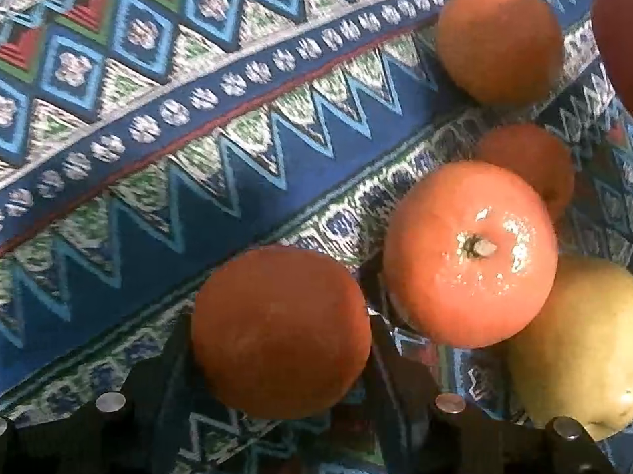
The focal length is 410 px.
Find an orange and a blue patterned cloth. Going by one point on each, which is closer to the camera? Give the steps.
Orange: at (281, 318), depth: about 9.1 cm
Blue patterned cloth: at (7, 230), depth: about 13.4 cm
Compare the depths: 9.1 < 13.4
Closer: orange
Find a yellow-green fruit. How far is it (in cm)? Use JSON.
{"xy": [582, 360], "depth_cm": 10.1}
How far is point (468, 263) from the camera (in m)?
0.111
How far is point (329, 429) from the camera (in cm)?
13.6
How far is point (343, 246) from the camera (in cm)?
16.0
